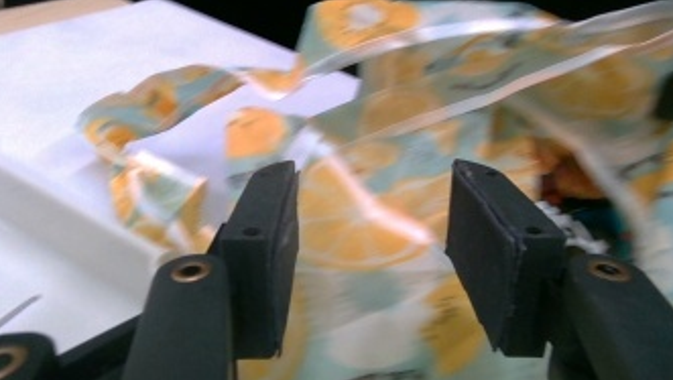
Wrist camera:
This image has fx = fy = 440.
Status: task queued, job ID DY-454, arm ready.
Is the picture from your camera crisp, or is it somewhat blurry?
The picture is somewhat blurry, especially on the patterned fabric.
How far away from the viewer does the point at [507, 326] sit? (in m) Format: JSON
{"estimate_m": 0.073}
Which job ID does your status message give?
The job ID in the status message is DY-454.
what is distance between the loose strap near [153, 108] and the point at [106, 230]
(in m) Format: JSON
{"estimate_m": 0.089}
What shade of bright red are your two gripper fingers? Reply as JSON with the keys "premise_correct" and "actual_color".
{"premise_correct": false, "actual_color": "black"}
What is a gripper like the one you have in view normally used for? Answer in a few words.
Grasping and holding objects
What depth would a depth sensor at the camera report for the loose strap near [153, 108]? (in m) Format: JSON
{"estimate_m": 0.247}
